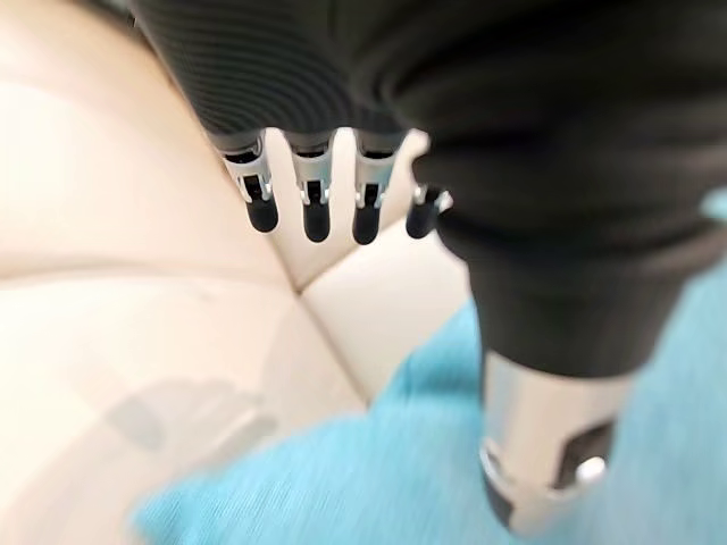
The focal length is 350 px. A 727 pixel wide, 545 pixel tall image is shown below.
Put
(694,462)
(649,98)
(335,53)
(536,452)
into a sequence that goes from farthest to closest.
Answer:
(694,462), (536,452), (335,53), (649,98)

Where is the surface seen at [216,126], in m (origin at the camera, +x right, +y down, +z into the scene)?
(-0.044, -0.047, 0.101)

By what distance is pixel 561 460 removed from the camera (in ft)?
0.288

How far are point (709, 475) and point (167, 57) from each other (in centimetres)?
19.4

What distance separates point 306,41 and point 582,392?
85mm

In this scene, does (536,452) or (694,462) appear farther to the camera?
(694,462)

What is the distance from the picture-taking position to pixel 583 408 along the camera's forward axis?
7.2 centimetres

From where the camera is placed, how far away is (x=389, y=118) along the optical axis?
0.305 ft

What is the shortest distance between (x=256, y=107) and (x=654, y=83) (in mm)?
82

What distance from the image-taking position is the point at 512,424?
0.278ft

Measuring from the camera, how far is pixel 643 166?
0.047 meters

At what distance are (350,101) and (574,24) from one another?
0.052 m

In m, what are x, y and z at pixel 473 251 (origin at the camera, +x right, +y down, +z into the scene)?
(0.018, -0.007, 0.064)

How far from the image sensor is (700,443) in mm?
118

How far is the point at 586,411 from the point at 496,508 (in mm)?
61

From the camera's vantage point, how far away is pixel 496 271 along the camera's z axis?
6.2 centimetres

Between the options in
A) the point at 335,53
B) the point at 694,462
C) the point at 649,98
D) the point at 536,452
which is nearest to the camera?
the point at 649,98

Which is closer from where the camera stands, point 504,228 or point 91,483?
point 504,228

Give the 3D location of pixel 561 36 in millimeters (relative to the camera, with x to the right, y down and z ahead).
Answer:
(24, -33, 46)

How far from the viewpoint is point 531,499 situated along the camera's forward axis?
0.103 metres

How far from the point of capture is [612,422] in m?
0.078

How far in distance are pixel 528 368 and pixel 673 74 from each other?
4.9 cm
